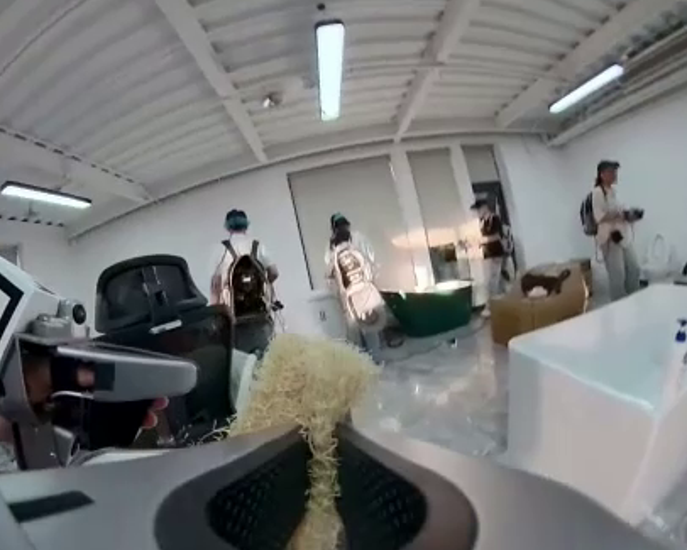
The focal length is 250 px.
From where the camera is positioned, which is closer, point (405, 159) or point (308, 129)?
point (308, 129)

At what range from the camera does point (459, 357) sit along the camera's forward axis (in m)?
2.238

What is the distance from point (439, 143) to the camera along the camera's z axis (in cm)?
364.4

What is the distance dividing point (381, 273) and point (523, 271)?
183.6cm

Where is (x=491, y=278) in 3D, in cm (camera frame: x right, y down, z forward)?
(208.0, 2.0, 333.8)

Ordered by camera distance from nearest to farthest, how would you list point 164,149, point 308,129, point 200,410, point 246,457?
point 246,457 → point 200,410 → point 164,149 → point 308,129

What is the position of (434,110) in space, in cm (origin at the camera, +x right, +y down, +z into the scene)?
(123.8, -224.8, 312.8)

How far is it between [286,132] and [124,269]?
3041mm

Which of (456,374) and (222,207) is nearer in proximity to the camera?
(456,374)

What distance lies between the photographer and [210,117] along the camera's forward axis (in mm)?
2266

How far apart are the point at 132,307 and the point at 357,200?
333.6 cm

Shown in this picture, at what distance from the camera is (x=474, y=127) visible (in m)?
3.386

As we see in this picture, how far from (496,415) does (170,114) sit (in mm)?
3597

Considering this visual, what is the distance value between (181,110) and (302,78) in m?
1.183

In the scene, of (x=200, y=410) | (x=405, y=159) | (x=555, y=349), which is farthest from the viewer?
(x=405, y=159)

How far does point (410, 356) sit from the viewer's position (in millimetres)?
2560

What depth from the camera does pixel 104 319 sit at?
20.33 inches

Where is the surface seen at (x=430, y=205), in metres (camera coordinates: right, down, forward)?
(1.300, -1.046, 3.705)

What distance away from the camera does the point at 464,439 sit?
3.869ft

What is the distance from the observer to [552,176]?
11.881ft

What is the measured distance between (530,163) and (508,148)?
1.531 ft

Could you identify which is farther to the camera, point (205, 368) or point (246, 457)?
point (205, 368)

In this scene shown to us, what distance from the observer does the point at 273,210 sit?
3.476 meters
